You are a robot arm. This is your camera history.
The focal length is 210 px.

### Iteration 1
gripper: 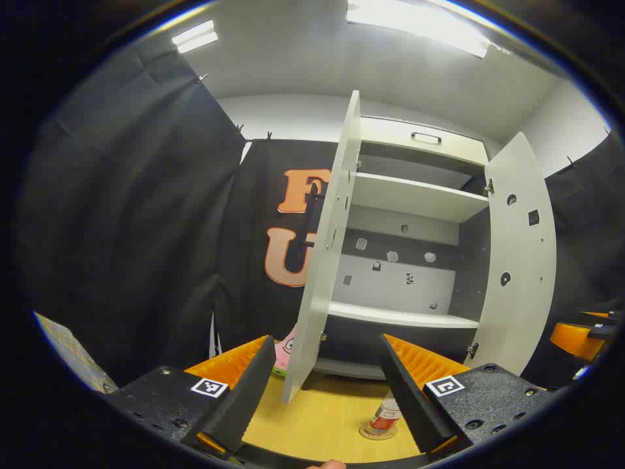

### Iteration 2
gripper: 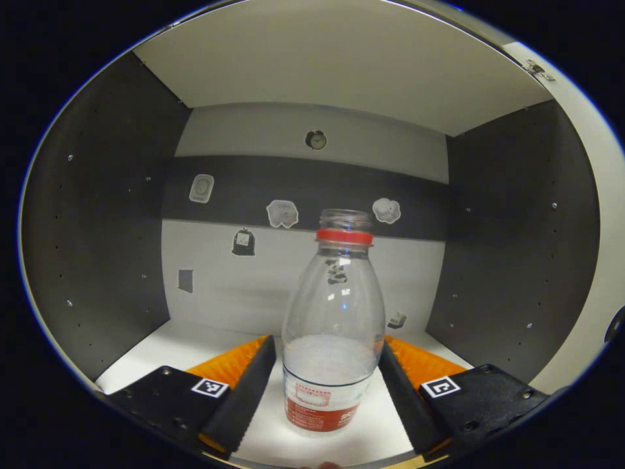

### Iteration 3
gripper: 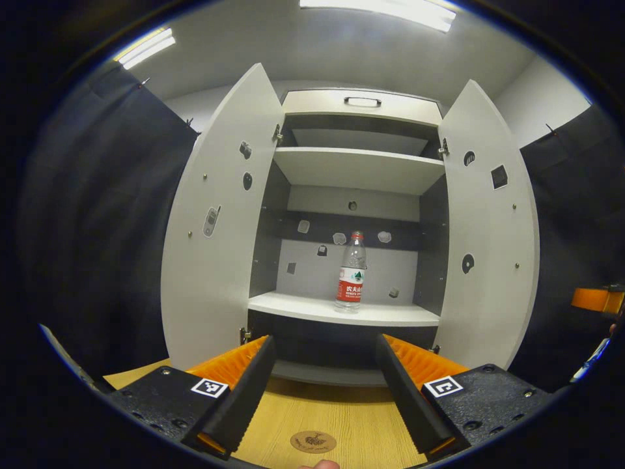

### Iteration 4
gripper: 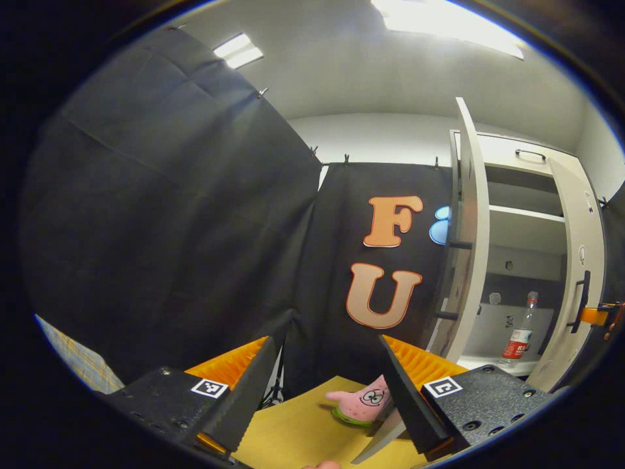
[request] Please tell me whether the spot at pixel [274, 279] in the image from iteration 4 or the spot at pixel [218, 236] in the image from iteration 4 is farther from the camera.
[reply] The spot at pixel [274, 279] in the image from iteration 4.
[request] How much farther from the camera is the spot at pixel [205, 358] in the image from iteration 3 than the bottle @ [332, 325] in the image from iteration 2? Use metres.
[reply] 0.179 meters.
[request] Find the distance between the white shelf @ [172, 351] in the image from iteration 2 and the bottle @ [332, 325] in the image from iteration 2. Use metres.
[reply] 0.288 meters.
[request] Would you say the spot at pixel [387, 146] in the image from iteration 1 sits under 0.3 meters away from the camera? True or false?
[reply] False.
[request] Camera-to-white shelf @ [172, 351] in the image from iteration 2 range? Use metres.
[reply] 0.207 meters.
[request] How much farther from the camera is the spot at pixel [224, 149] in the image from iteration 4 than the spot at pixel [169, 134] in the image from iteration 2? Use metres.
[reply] 0.344 meters.
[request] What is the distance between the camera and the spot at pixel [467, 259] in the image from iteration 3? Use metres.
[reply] 0.328 meters.
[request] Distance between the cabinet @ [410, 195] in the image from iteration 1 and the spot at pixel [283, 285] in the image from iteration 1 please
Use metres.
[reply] 0.713 meters.
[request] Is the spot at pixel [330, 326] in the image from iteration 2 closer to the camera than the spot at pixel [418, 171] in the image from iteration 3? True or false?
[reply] True.
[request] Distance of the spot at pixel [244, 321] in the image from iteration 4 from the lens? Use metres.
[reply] 0.688 meters.
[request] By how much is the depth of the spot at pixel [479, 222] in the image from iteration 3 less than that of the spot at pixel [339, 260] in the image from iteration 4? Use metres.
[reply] 0.648 meters.
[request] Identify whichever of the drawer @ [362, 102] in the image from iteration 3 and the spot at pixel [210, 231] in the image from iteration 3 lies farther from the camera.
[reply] The drawer @ [362, 102] in the image from iteration 3.
